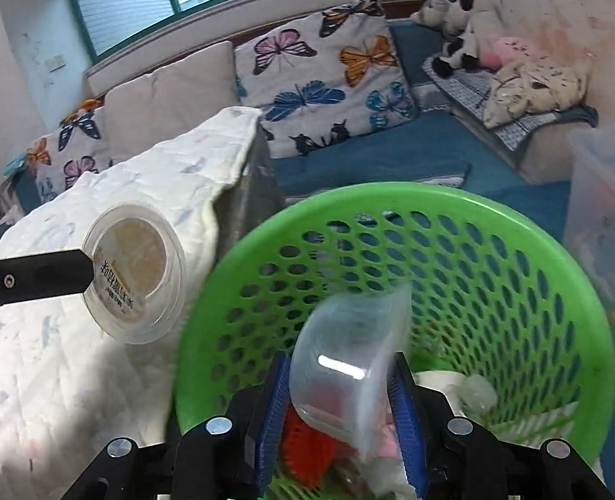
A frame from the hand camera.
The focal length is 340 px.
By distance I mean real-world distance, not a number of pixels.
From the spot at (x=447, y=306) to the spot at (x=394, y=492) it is 187 mm.
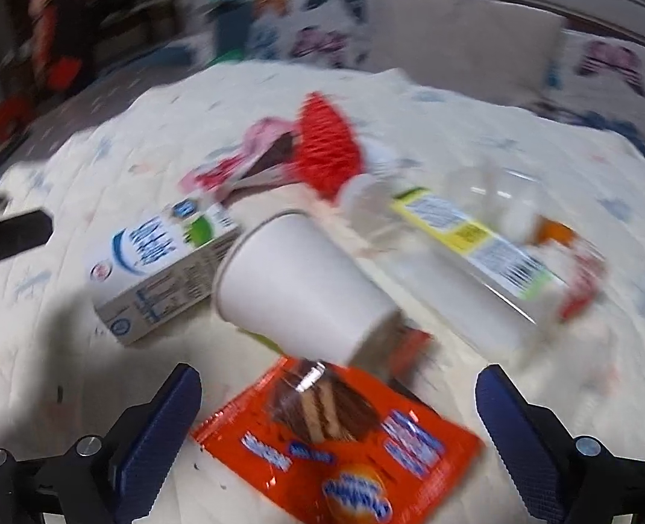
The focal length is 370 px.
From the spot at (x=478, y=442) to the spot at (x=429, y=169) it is 262 mm.
